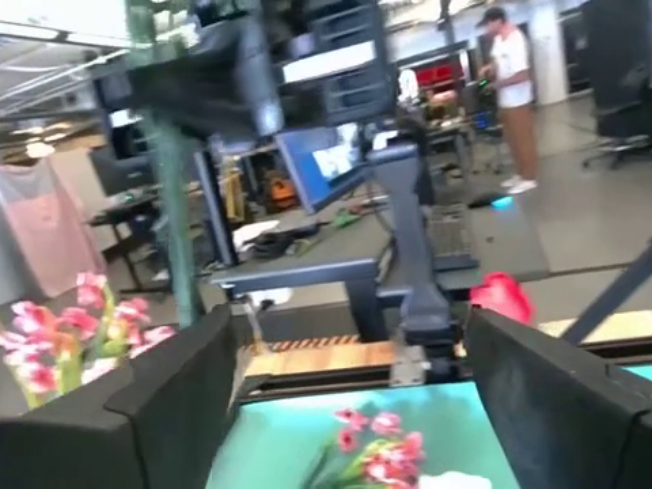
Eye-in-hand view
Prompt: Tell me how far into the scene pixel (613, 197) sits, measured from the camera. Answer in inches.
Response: 145.1

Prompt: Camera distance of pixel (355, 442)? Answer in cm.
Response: 61.6

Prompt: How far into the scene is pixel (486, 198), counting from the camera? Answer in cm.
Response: 140.1

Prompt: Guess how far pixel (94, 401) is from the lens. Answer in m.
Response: 0.060

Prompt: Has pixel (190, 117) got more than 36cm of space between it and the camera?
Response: No

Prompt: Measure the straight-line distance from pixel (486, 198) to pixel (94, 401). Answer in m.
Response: 1.454

